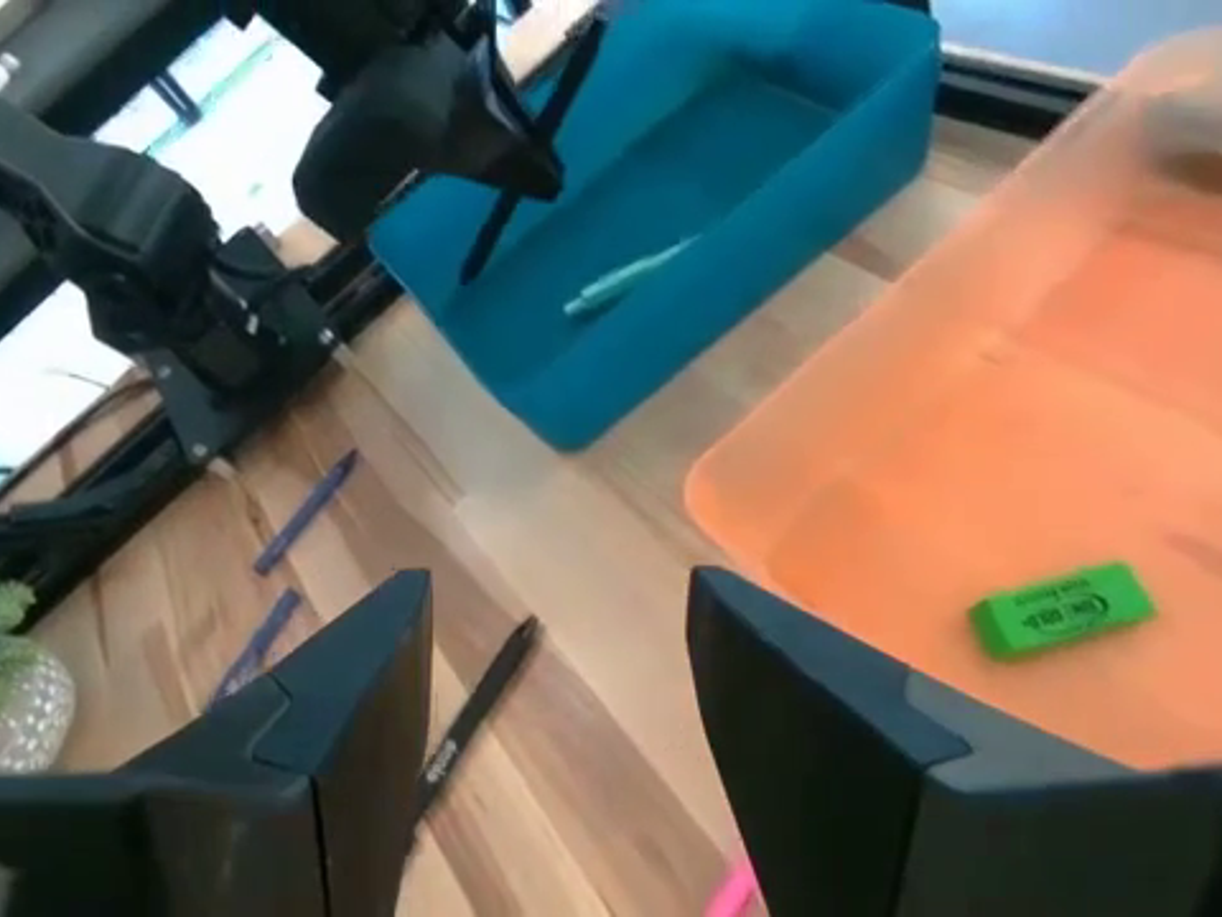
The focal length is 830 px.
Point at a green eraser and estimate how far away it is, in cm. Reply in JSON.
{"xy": [1060, 612], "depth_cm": 26.5}
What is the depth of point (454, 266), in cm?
52.5
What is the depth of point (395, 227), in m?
0.490
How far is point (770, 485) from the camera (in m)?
0.335
